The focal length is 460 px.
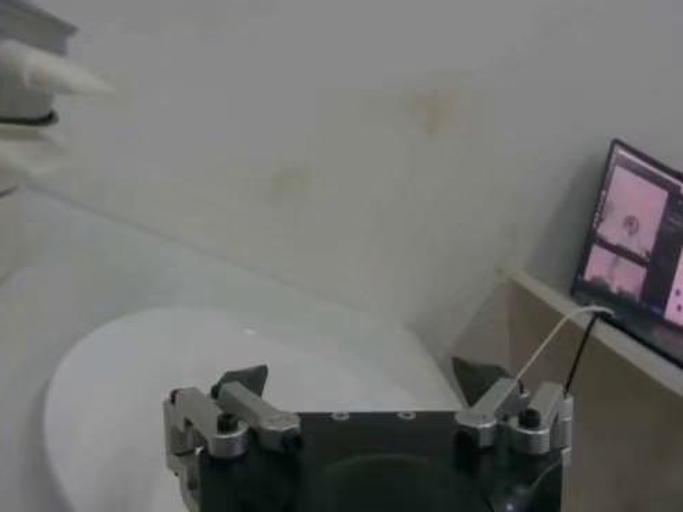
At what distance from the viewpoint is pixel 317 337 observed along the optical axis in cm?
56.7

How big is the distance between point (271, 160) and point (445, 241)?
30.2 centimetres

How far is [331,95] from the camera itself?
2.164 feet

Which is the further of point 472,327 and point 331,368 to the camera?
point 472,327

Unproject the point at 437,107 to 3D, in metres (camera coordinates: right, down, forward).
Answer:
(0.143, -0.221, 0.687)

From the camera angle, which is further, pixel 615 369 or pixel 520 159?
pixel 520 159

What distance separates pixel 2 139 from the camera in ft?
0.952

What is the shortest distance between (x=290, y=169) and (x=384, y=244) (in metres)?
0.187

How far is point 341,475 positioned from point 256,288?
51.4cm

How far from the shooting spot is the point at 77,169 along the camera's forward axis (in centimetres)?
62.6

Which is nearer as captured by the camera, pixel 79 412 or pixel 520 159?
pixel 79 412

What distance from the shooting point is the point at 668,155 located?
0.763 m

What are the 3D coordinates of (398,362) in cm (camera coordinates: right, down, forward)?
(7.5, 14.0, 60.0)

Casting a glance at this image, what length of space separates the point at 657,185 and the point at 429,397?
0.526 m

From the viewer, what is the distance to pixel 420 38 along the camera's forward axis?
0.660 meters

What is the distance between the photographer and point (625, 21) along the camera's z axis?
0.698m

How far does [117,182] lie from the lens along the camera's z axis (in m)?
0.640

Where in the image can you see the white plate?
(239, 362)
